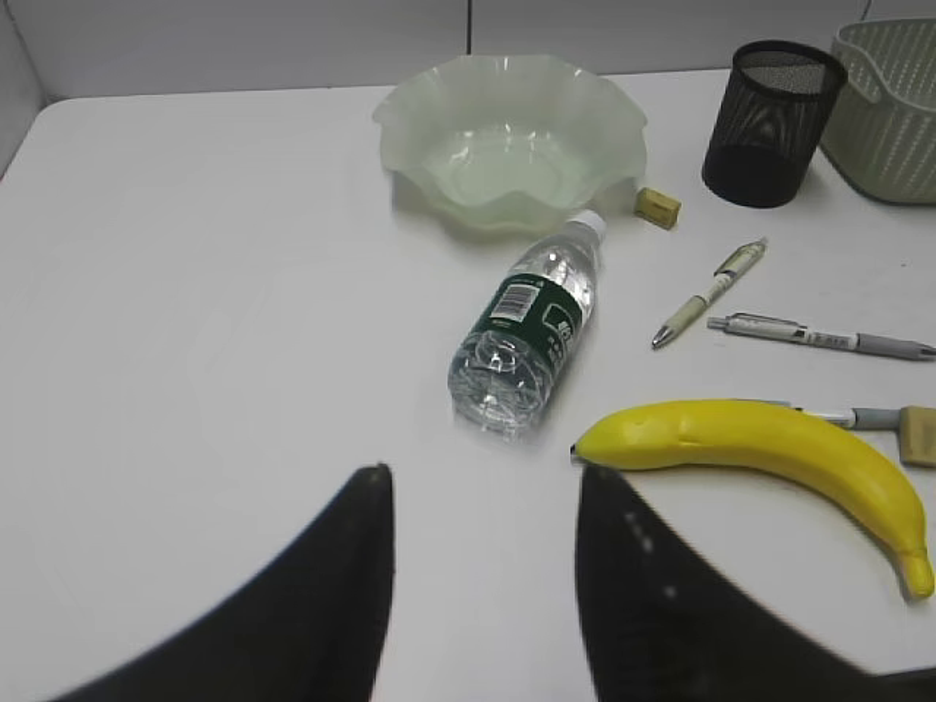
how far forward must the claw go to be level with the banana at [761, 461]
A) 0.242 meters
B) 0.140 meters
A

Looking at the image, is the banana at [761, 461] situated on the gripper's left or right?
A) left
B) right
B

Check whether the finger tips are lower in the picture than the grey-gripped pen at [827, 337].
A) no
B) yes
B

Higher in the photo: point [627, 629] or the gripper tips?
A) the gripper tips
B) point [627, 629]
A

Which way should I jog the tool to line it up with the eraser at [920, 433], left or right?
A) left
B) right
B

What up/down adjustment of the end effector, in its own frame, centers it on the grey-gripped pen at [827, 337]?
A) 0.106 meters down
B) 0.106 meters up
A

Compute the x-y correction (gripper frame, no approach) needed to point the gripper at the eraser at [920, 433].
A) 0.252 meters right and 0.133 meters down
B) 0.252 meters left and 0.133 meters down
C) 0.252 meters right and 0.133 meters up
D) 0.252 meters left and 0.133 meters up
A

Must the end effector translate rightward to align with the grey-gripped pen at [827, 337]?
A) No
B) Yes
B

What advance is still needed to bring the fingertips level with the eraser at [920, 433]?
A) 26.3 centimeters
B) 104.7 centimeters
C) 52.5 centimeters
A

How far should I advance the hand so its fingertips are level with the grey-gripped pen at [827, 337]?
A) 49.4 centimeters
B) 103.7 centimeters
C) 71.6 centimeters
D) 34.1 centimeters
D

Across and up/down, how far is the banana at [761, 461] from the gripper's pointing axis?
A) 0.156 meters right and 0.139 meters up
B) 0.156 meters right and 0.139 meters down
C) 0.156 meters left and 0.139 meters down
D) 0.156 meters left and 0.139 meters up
B

